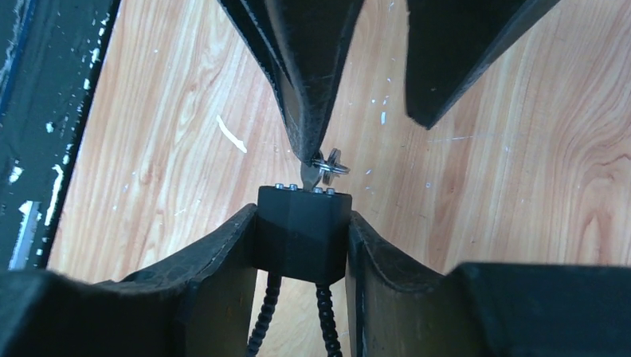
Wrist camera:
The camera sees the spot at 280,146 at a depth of 9.4 in.
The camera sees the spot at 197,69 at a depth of 9.7 in.
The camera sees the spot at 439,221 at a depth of 8.9 in.
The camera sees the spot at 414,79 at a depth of 5.1 in.
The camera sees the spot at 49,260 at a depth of 9.8 in.
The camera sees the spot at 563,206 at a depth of 8.7 in.
